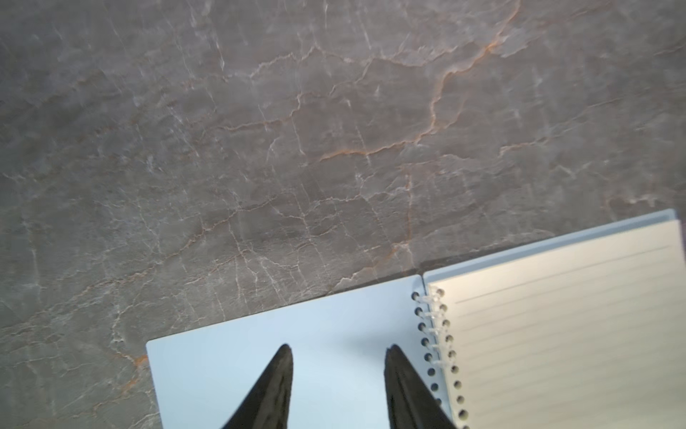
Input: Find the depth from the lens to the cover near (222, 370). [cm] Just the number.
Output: 15.5
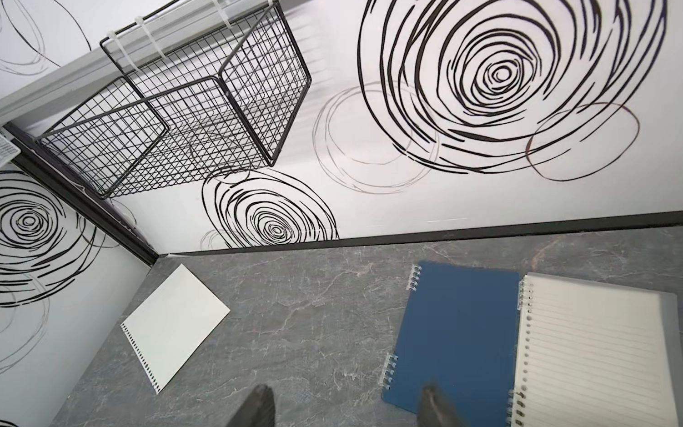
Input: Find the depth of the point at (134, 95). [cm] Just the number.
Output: 46.9
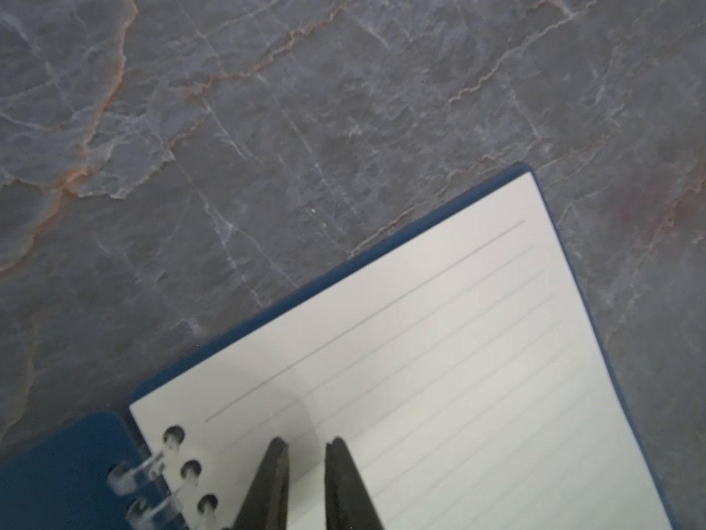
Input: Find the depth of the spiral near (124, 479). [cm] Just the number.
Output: 8.4
